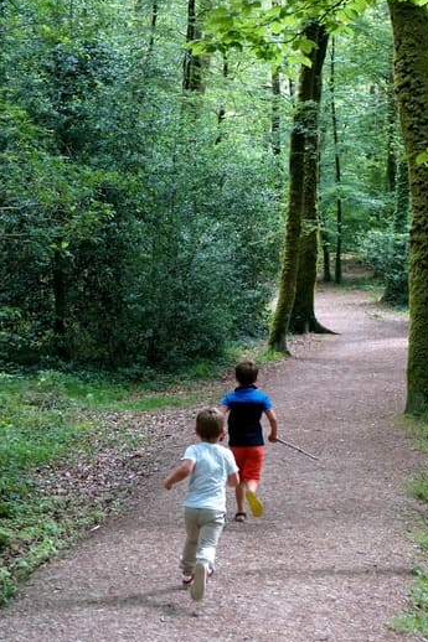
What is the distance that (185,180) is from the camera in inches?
643

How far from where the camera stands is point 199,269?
53.8ft

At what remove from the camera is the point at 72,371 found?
15.5m

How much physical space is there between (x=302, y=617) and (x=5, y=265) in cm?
1172

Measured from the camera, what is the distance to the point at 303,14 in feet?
18.6

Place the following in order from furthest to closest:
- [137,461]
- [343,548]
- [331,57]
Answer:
1. [331,57]
2. [137,461]
3. [343,548]

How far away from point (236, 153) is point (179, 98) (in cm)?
323

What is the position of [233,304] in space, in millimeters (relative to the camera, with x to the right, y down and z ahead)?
(515, -439, 19418)

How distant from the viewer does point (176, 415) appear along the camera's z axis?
12930 mm

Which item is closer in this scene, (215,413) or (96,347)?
(215,413)

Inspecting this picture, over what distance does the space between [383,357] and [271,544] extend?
11.9 meters

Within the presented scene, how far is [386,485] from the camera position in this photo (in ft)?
29.5

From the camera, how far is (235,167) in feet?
66.3

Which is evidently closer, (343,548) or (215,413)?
(215,413)

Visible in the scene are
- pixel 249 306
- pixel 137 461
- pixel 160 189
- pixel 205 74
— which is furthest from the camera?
pixel 205 74

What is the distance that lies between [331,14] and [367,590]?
457cm

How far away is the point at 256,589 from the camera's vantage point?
233 inches

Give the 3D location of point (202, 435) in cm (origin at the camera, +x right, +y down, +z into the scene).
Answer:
(-8, 86, 573)

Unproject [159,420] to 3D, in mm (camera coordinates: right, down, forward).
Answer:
(-898, 1644, 12663)

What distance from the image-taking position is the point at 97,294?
52.8ft

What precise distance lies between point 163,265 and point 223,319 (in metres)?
1.92

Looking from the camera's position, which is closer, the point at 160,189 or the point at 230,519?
the point at 230,519

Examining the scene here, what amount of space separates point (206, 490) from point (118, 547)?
6.28ft
